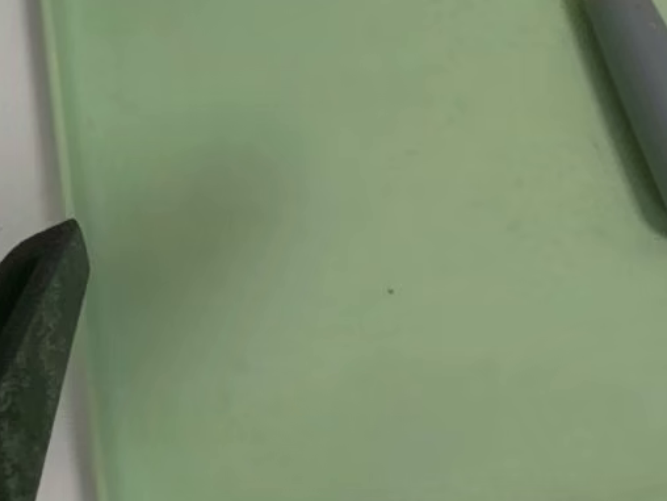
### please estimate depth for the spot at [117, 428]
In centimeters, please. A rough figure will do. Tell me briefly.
Close to 23 cm.

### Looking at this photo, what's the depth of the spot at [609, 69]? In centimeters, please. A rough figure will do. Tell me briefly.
The depth is 26 cm.

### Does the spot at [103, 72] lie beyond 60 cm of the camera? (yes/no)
No

